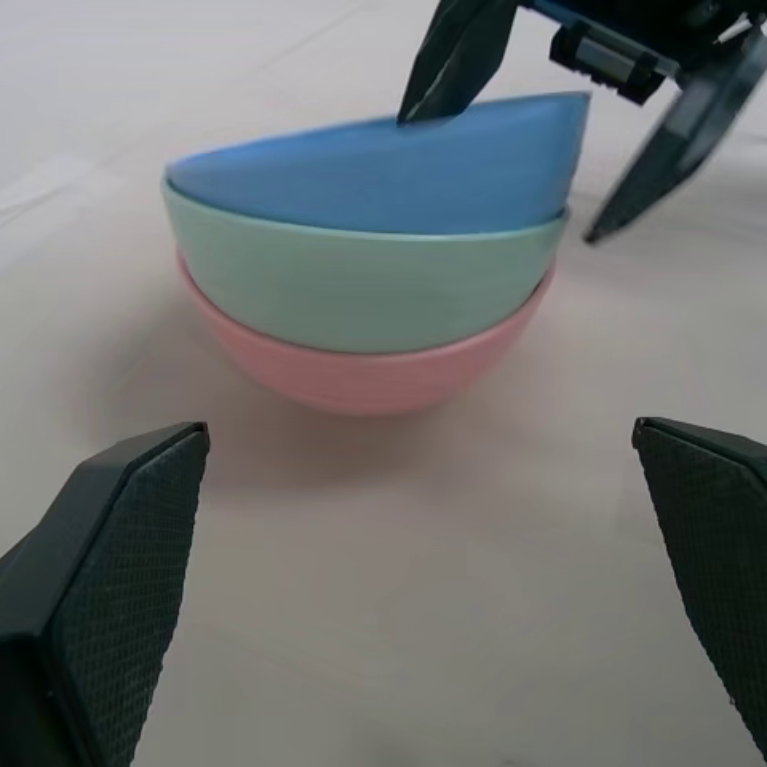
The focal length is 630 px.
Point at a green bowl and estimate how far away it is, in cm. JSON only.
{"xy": [320, 288], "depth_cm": 17.1}
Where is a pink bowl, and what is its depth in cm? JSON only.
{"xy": [352, 384], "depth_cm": 19.2}
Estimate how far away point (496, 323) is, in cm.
19.4
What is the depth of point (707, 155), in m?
0.177
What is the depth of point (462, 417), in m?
0.235
